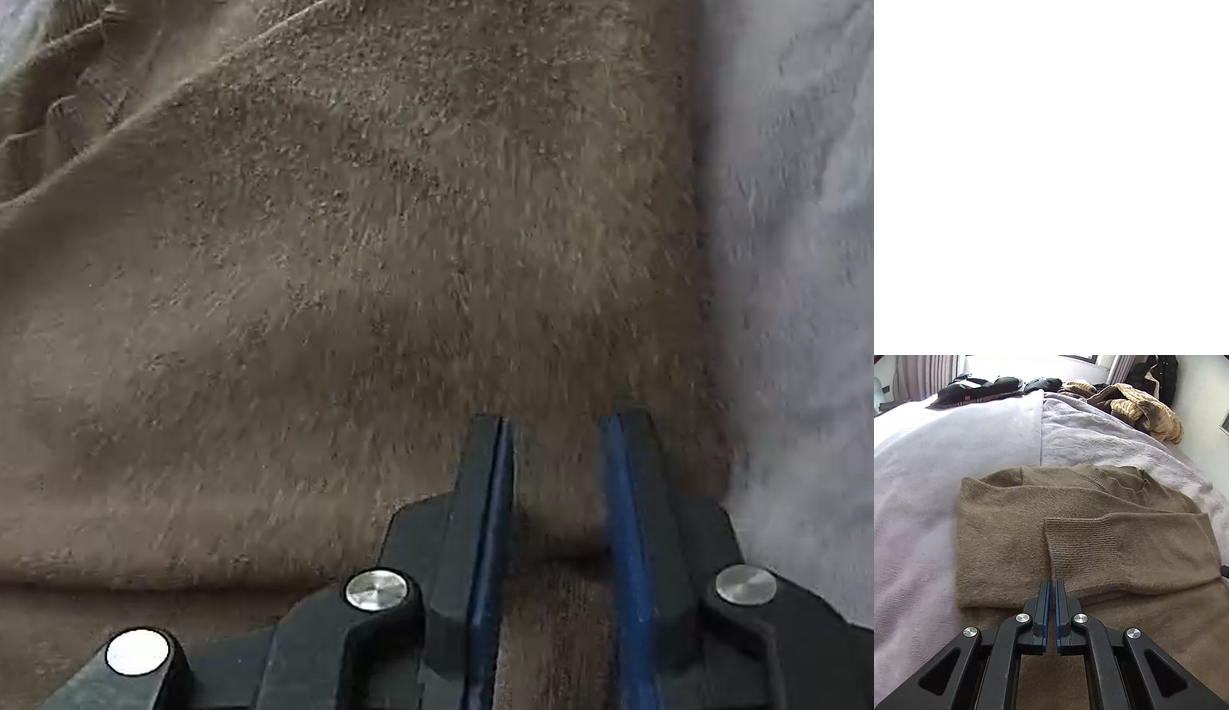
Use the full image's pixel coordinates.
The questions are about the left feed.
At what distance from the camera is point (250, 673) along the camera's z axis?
0.08m

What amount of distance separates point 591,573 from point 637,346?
0.119 ft

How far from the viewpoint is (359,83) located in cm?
17.0

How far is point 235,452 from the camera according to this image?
153 millimetres

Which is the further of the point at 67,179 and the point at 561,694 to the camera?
the point at 67,179

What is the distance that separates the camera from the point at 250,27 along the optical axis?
0.21 m

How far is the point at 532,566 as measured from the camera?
0.12 metres

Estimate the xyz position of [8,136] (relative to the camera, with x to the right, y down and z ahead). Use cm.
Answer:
(-17.4, -7.8, 27.0)

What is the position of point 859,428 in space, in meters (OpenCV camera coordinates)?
(0.061, 0.013, 0.103)

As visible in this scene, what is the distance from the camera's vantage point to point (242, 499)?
147 millimetres

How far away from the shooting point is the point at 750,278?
122 mm

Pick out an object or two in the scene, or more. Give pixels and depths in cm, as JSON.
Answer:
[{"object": "sweater", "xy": [321, 239], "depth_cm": 16.1}]

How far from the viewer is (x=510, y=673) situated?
0.11m

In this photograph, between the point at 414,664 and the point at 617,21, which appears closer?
the point at 414,664

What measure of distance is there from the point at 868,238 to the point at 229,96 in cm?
15.3

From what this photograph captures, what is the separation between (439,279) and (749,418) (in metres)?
0.06

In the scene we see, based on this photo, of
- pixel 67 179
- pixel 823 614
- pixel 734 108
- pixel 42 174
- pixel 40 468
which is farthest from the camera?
pixel 42 174

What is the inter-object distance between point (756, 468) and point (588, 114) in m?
0.07
